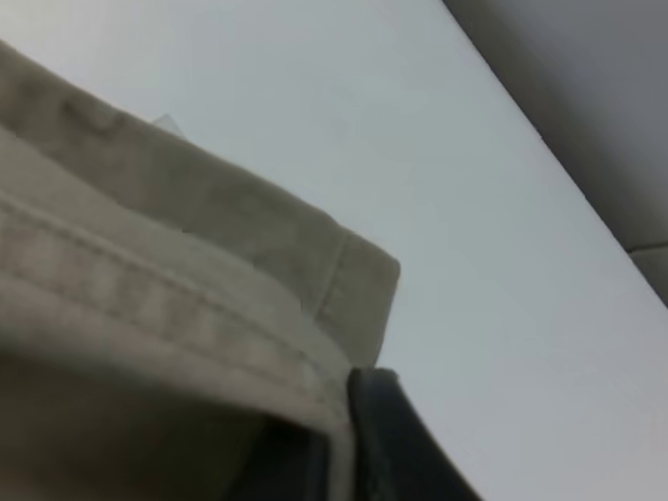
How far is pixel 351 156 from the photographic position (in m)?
0.30

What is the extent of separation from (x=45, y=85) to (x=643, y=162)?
0.685 ft

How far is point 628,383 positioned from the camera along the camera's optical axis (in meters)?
0.34

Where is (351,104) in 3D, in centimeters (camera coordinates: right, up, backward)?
(0.6, 4.9, -30.2)

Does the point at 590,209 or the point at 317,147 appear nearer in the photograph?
the point at 317,147

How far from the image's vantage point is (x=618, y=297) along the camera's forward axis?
13.49 inches

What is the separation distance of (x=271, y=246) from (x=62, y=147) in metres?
0.07

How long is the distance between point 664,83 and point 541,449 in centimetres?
13.0

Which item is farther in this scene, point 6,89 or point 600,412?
point 600,412

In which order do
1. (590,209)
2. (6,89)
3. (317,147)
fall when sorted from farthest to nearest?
(590,209), (317,147), (6,89)

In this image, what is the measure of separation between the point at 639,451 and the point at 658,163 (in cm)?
10.4

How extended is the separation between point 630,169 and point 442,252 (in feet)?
0.27

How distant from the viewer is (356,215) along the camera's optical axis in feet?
0.97

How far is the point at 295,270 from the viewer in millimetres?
280

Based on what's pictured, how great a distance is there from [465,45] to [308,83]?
6.6 cm

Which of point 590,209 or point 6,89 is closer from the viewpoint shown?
point 6,89

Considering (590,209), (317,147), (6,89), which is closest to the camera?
(6,89)

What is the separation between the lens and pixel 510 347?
318 mm

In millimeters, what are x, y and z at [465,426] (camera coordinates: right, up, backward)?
(44, -58, -306)

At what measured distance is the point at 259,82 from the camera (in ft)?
0.94

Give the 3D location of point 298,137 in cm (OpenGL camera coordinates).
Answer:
(-1.2, 3.7, -29.1)

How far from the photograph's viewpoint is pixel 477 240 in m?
0.32

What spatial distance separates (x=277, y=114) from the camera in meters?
0.29
